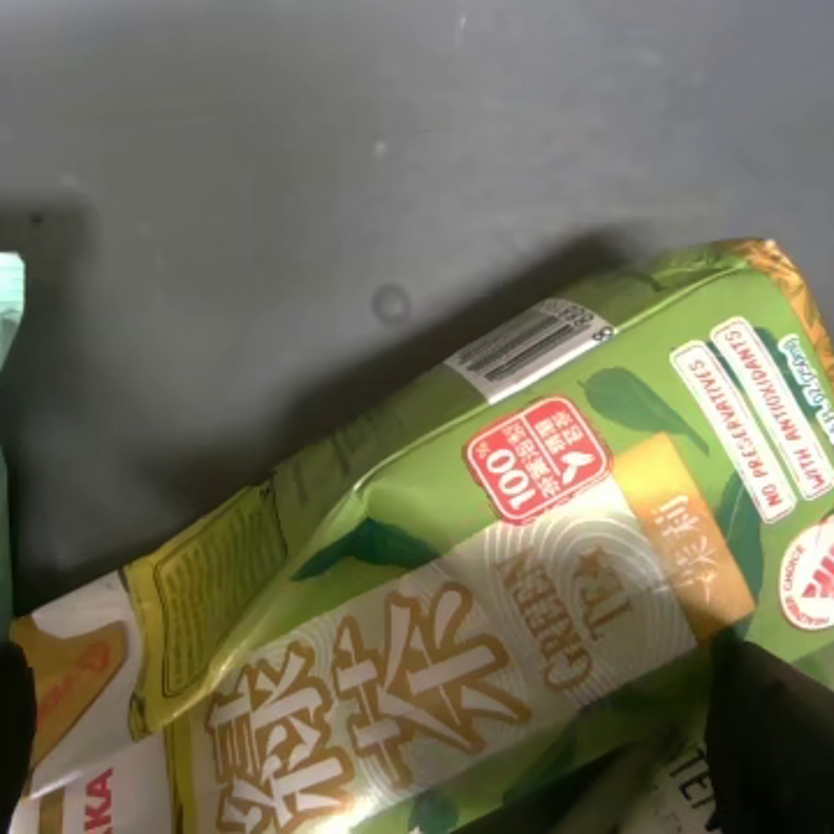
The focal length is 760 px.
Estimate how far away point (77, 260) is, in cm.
13.4
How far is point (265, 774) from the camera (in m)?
0.097
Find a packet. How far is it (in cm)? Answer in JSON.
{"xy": [439, 605], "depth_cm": 9.4}
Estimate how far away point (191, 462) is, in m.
0.139
